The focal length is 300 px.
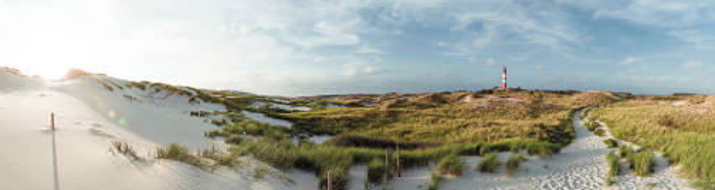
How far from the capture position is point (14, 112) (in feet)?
28.7

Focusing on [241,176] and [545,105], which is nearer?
[241,176]

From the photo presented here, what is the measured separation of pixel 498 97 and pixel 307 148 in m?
51.6

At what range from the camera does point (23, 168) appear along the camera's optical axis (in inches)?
186

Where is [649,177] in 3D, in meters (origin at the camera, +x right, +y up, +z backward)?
(9.06, -2.57, -9.13)

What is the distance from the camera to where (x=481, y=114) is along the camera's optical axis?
1448 inches

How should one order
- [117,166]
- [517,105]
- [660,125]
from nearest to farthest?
[117,166]
[660,125]
[517,105]

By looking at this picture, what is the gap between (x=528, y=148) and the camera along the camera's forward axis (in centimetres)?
1281

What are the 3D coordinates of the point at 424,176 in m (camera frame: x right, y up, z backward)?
(2.18, -2.62, -9.58)

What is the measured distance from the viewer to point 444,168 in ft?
32.6

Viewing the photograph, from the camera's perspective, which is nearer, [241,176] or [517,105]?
[241,176]

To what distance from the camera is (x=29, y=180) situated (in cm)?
428

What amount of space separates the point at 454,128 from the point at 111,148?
21.4 m

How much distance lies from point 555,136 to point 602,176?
9.64 metres

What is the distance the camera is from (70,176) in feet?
15.3

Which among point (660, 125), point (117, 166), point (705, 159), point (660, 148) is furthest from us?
point (660, 125)

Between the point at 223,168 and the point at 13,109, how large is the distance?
26.6ft

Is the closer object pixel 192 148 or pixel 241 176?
pixel 241 176

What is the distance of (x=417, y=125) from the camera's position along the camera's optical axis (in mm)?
25593

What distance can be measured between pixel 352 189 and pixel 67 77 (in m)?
33.7

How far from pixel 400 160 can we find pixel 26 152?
907 cm

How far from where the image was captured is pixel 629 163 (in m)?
10.8

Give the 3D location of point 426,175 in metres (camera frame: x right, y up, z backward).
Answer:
(2.26, -2.62, -9.72)
